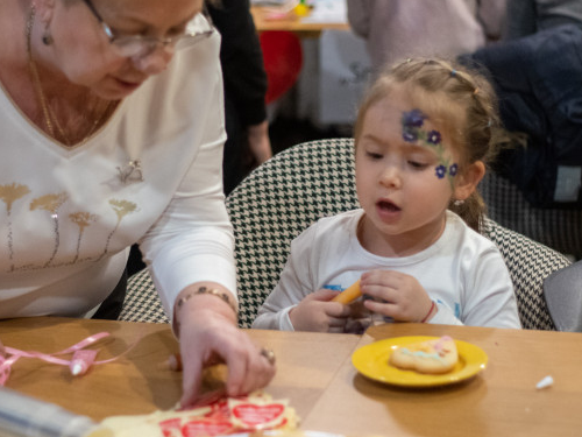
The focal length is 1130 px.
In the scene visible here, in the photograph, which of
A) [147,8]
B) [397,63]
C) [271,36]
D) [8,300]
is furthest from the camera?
[271,36]

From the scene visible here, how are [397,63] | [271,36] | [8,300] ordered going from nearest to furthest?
[8,300] → [397,63] → [271,36]

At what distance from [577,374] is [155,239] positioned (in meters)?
0.62

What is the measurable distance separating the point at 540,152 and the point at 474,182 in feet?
2.95

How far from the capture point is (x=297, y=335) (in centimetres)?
151

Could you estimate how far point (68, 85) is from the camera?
1.49 m

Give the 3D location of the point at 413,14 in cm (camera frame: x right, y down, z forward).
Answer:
(38, -64, 355)

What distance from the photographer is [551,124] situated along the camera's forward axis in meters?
2.77

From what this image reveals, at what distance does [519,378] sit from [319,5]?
9.11ft

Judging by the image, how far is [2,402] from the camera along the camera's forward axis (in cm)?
120

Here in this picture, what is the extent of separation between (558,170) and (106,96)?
65.4 inches

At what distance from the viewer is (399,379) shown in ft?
4.34

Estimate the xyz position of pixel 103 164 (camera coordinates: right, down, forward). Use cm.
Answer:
(-26, -7, 153)

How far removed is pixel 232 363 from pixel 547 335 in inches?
17.6

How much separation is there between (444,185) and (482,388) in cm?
57

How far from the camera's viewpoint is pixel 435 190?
1.83m

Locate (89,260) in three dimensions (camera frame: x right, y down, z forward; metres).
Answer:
(-0.30, 0.06, 1.64)

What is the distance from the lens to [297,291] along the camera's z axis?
6.55 feet

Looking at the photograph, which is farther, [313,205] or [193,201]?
[313,205]

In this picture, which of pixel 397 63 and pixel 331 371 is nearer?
pixel 331 371

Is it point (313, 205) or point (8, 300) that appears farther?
point (313, 205)

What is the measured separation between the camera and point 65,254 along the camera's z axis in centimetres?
158

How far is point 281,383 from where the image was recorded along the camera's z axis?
4.44ft
